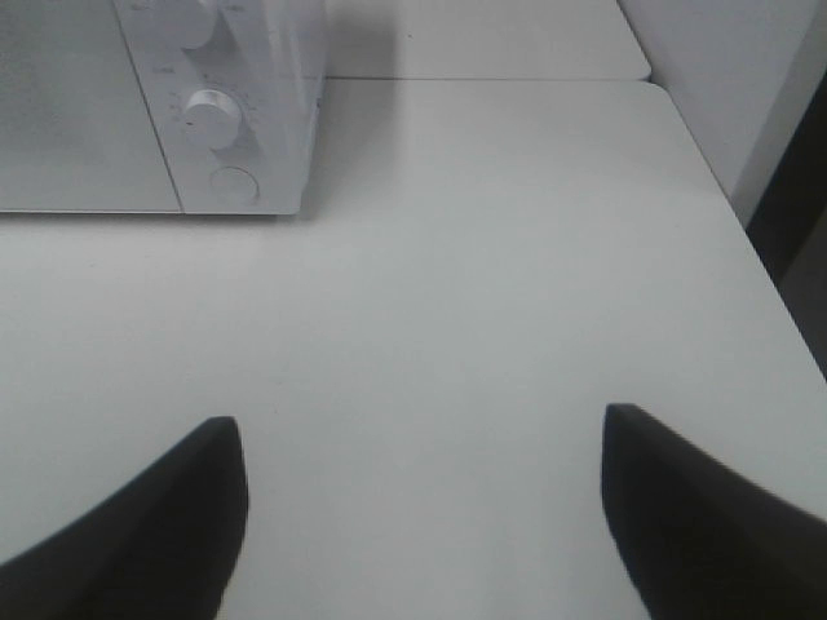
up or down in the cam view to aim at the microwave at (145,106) Up.
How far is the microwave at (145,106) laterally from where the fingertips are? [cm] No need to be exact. Left by 18 centimeters.
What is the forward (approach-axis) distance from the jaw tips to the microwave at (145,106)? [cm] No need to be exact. Approx. 37 centimeters.
